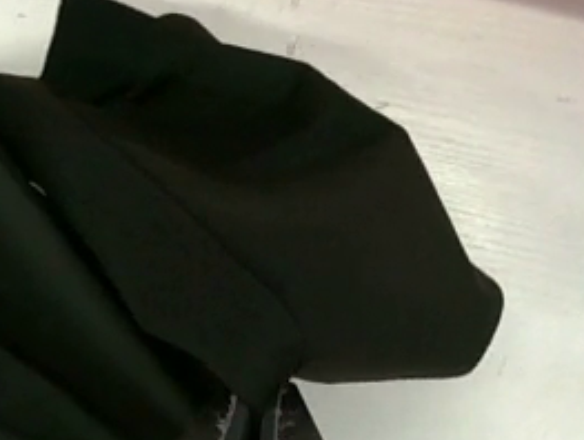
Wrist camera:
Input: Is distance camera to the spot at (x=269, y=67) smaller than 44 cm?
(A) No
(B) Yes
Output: B
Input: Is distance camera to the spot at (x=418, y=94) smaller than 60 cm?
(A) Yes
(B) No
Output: A
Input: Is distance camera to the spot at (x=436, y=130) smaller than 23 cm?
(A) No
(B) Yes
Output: A
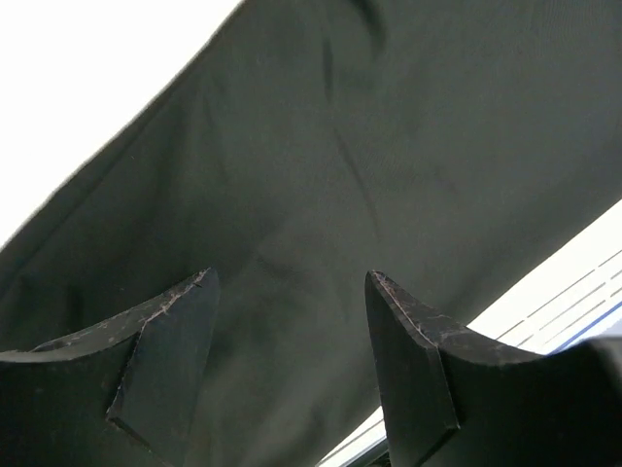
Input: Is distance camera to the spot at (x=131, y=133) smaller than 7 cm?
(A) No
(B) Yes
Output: A
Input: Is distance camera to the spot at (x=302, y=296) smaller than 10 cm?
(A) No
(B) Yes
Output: A
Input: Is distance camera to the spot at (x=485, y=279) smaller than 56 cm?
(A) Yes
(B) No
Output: A
